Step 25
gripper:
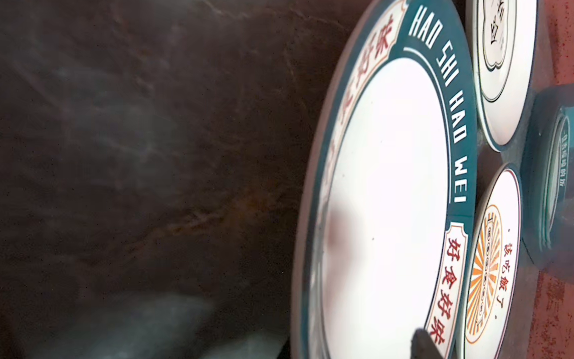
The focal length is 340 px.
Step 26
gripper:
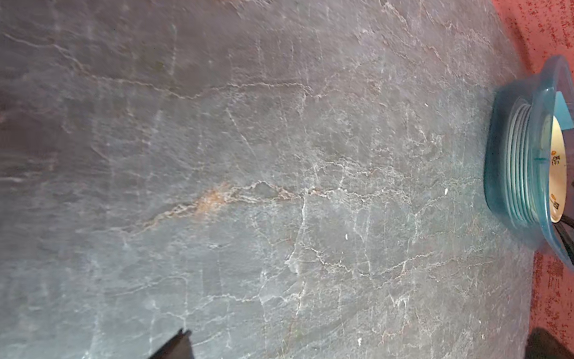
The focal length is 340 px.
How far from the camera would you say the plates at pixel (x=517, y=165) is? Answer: 38.4 cm
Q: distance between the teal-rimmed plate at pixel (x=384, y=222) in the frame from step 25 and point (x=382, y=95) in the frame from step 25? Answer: 4.8 cm
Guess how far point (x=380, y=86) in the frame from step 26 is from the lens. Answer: 26.8 cm
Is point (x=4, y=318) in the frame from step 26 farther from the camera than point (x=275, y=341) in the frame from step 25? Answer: yep
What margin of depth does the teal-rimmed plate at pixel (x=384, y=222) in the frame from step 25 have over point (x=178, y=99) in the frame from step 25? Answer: 4.9 cm
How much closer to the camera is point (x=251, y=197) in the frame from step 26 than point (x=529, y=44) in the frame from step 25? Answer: 6.1 cm
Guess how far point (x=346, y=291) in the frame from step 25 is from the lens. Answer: 12.1 cm
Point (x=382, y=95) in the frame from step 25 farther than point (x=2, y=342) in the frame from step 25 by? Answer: 4.3 cm
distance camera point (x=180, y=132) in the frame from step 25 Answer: 8.6 cm
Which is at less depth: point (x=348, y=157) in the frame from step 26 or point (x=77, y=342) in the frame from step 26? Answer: point (x=77, y=342) in the frame from step 26
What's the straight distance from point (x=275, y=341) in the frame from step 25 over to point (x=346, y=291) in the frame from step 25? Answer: 2.7 cm
